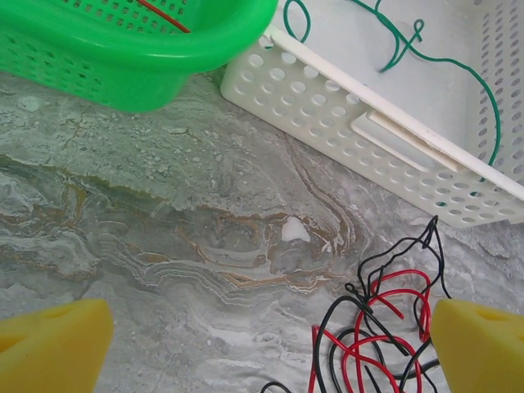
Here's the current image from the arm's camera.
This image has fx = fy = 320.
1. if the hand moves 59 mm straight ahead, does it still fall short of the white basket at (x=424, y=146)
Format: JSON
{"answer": true}
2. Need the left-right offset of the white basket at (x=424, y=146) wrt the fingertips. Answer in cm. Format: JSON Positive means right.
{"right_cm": 9}
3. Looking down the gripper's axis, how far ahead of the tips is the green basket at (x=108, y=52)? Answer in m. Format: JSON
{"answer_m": 0.05}
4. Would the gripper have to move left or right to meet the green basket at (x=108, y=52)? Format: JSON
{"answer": "left"}
